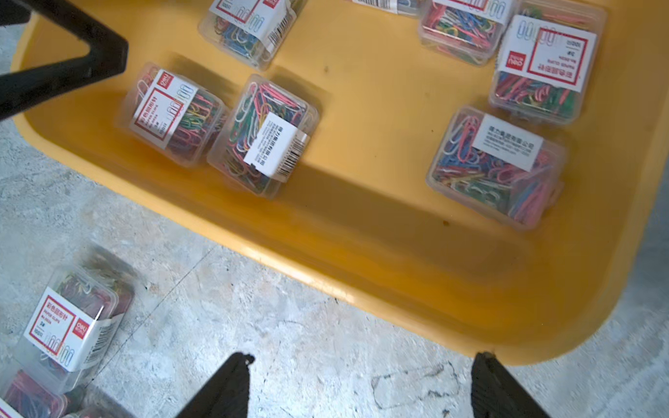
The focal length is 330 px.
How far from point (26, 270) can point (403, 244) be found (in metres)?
0.304

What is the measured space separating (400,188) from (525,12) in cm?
12.8

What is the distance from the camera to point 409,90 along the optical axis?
22.6cm

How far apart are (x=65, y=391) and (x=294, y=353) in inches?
6.44

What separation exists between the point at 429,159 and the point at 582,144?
0.306 feet

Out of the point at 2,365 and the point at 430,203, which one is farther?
the point at 2,365

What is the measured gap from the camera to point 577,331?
136 mm

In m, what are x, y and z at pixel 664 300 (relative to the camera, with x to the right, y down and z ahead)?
(0.200, 0.052, 0.189)

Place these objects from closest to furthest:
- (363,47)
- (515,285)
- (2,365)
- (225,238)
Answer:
(225,238) → (515,285) → (363,47) → (2,365)

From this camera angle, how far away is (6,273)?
291 millimetres

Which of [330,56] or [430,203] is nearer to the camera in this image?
[430,203]

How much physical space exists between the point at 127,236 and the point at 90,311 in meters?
0.053

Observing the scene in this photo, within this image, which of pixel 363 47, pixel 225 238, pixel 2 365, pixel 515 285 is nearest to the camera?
pixel 225 238

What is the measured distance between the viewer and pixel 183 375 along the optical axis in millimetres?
253

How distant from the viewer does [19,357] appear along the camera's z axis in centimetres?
25.8

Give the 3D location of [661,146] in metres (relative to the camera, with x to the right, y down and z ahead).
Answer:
(0.142, -0.026, 0.132)

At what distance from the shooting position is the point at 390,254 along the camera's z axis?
223 mm

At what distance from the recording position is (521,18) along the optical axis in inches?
7.42

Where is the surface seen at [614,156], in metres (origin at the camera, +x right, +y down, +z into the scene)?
(0.143, -0.025, 0.156)

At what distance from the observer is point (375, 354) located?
0.225m

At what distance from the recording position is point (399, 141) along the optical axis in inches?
8.90

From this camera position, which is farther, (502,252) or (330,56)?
(330,56)

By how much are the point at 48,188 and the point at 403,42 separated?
30.5 centimetres
